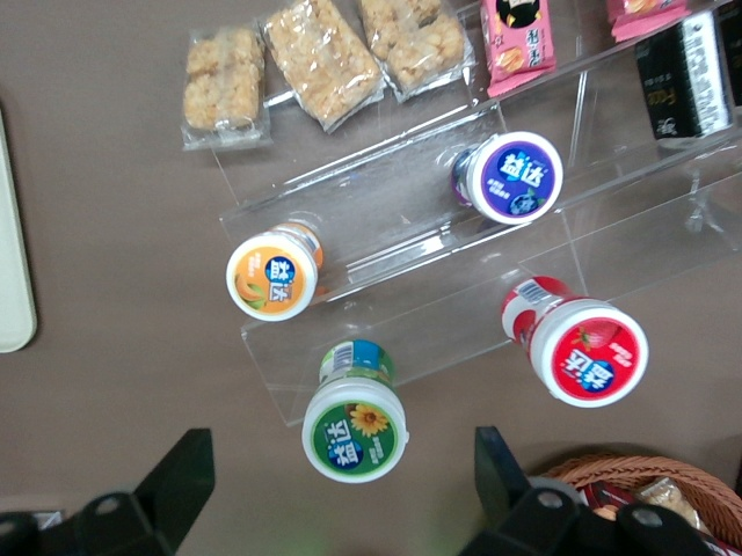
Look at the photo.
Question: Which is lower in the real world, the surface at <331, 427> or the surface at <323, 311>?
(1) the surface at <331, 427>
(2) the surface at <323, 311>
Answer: (2) the surface at <323, 311>

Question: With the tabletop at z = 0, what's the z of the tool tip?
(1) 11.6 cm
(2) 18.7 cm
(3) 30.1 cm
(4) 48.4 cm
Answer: (3) 30.1 cm

